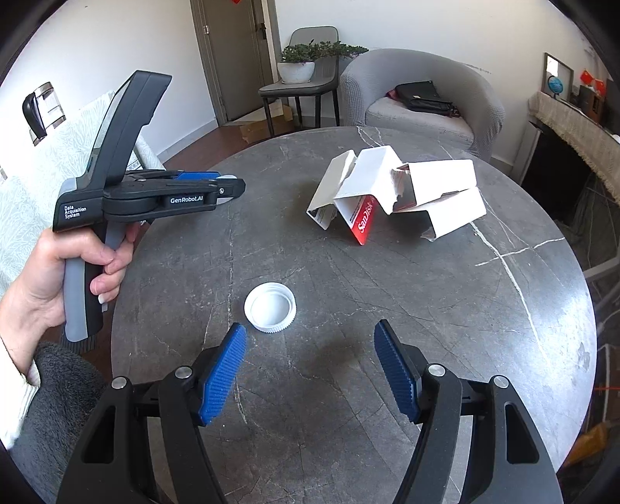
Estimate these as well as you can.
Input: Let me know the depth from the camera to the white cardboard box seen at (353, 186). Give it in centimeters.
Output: The depth is 15 centimeters.
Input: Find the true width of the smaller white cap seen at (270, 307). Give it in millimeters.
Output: Just about 32 millimeters.
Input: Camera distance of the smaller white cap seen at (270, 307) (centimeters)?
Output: Around 15 centimeters.
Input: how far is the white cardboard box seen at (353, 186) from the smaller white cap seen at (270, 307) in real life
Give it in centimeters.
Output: 10 centimeters
